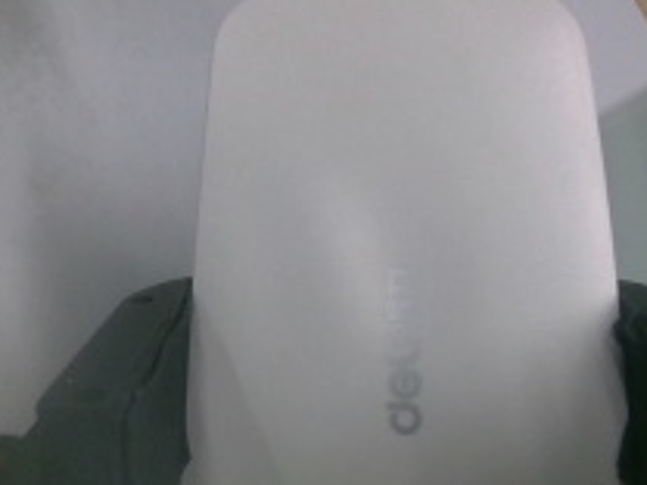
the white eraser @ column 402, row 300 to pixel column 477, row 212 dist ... 1.6 cm
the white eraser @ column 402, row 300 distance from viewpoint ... 8.5 cm
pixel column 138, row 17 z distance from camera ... 19.9 cm
